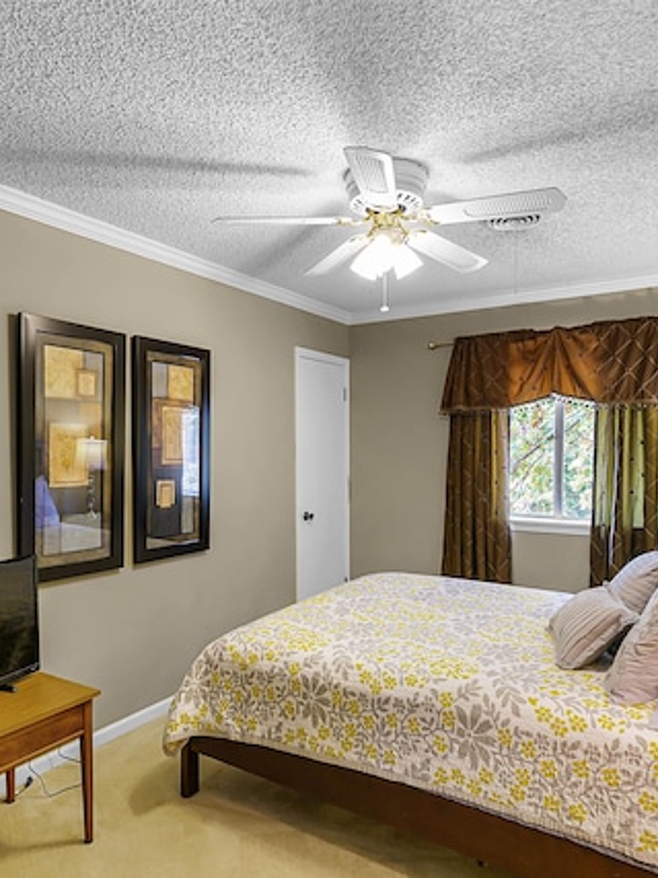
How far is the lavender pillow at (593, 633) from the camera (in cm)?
218.6
